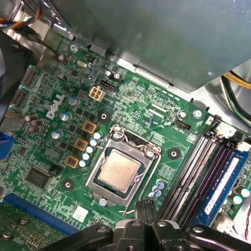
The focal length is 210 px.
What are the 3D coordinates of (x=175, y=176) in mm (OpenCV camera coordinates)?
(48, 49, 195)

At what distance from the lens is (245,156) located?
165 mm

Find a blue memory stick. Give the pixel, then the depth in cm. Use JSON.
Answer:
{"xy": [222, 189], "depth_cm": 17.0}

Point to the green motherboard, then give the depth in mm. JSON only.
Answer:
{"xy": [49, 156], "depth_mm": 204}

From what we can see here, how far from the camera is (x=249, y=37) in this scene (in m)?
0.076

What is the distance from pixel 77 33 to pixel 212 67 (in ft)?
0.462

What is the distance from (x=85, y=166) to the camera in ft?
0.653

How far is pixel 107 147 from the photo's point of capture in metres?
0.195

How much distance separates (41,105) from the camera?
0.669 ft

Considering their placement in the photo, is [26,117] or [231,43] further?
[26,117]

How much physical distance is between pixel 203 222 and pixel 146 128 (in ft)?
0.314

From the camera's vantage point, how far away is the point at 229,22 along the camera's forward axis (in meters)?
0.074

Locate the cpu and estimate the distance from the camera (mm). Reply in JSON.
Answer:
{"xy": [118, 168], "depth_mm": 193}

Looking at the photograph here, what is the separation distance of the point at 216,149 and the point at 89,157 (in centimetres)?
11.9

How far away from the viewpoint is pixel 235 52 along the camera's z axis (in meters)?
0.090

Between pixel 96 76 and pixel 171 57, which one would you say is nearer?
pixel 171 57

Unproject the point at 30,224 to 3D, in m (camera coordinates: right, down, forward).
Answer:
(-0.083, 0.086, 0.180)

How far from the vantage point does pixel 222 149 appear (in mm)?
185

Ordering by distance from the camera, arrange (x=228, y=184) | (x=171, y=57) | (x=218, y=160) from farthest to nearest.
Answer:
1. (x=218, y=160)
2. (x=228, y=184)
3. (x=171, y=57)

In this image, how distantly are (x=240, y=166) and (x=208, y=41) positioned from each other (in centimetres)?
11.4
